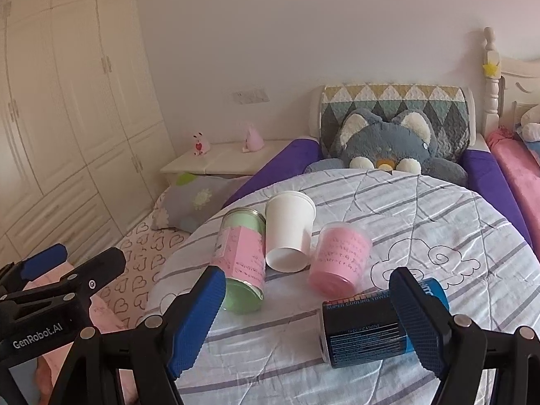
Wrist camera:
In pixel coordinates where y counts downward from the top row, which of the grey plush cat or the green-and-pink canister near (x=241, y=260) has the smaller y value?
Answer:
The grey plush cat.
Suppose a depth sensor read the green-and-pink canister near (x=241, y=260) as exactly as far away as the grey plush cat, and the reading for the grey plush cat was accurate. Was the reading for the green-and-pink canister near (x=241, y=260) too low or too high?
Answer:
Too high.
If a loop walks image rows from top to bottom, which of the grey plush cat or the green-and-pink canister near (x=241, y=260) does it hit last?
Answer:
The green-and-pink canister.
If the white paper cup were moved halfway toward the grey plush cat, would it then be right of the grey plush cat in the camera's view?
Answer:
No.
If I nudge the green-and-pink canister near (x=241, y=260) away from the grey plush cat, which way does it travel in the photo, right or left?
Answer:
Left.
